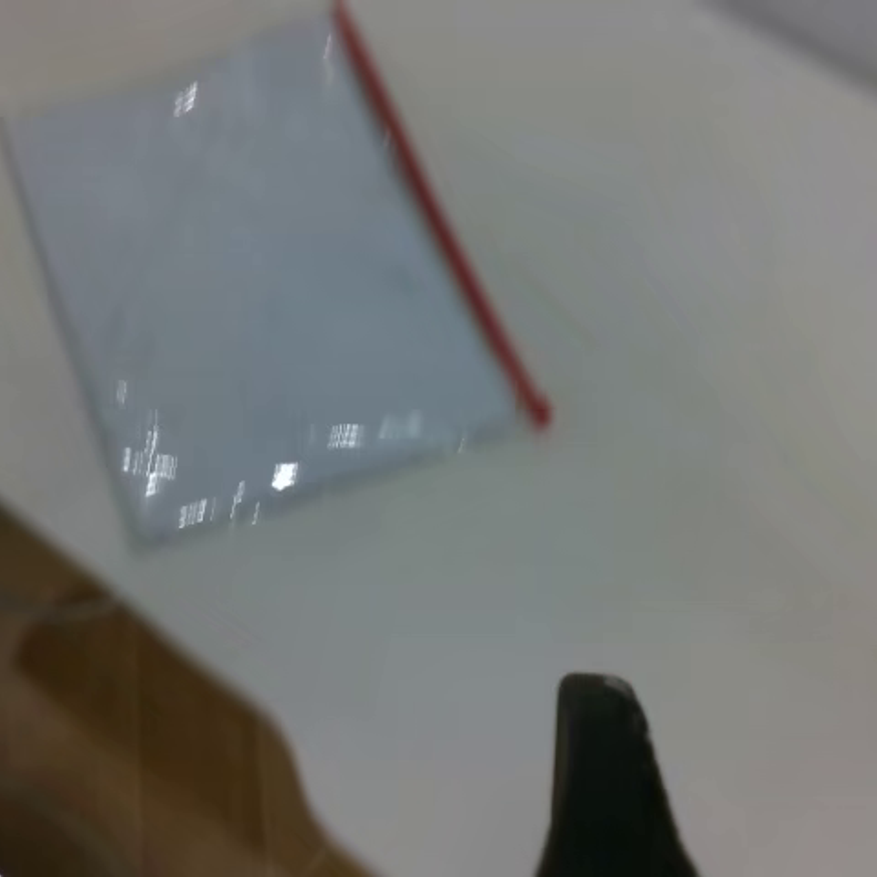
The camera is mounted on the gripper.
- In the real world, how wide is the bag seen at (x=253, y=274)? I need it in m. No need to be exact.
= 0.23
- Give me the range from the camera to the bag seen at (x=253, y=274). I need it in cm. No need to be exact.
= 66
